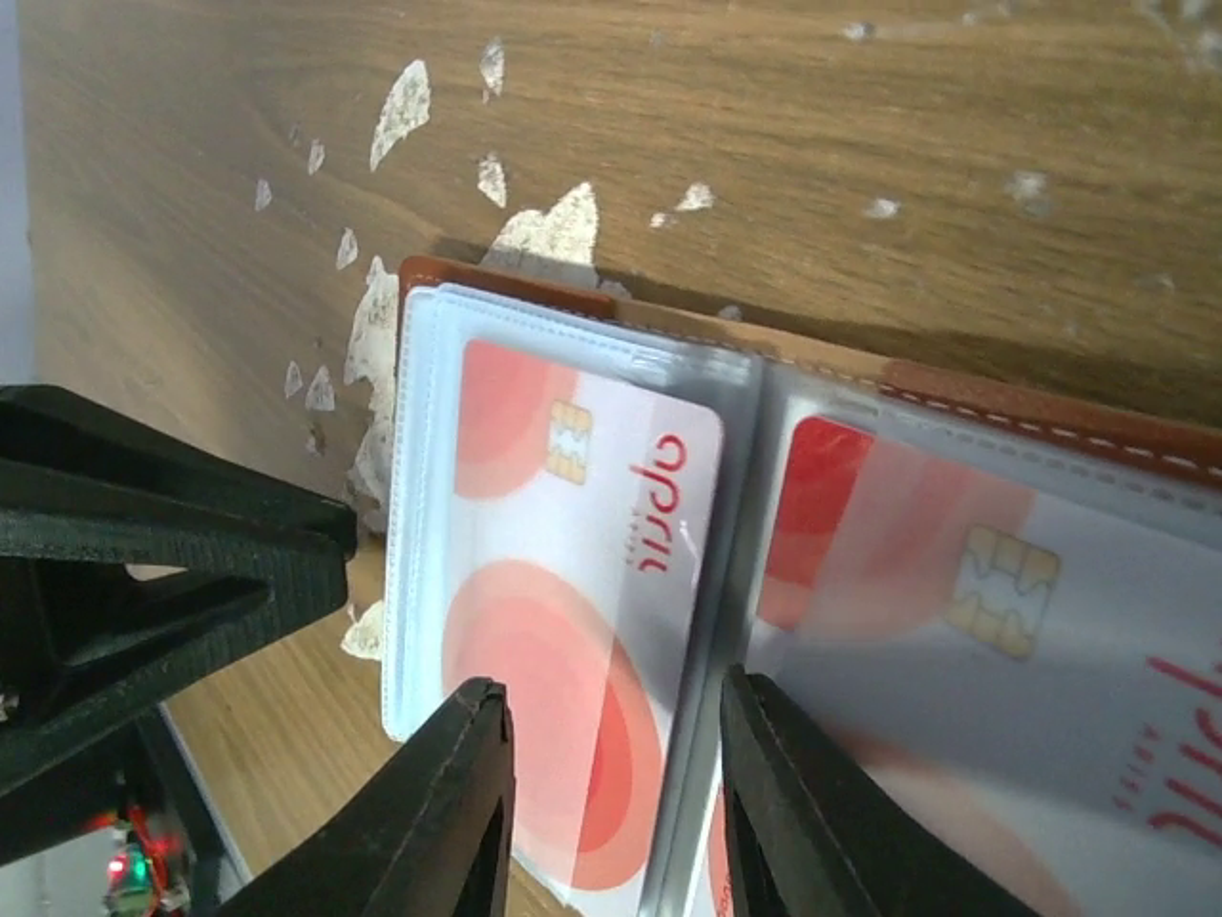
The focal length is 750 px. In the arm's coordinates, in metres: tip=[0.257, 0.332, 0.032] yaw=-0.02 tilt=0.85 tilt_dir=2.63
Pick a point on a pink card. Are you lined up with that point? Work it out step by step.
Pink card: at (583, 469)
Going straight down, the gripper lands at: (666, 697)
Offset right in the image ≈ -0.014 m
Offset up in the image ≈ 0.030 m
Image right, in the arm's axes = (cos(yaw), sin(yaw)) = (cos(-0.02), sin(-0.02)) = (1.000, -0.020)
Image up, in the arm's axes = (-sin(yaw), cos(yaw)) = (0.020, 1.000)
Move = offset right × image right + offset up × image up = -0.014 × (1.000, -0.020) + 0.030 × (0.020, 1.000) = (-0.013, 0.030) m
New position = tip + move = (0.257, 0.332) + (-0.013, 0.030) = (0.244, 0.362) m
Distance to move = √((-0.013)² + 0.030²) = 0.033 m
Lined up (within 0.02 m)? 0.033 ≥ 0.02, so no
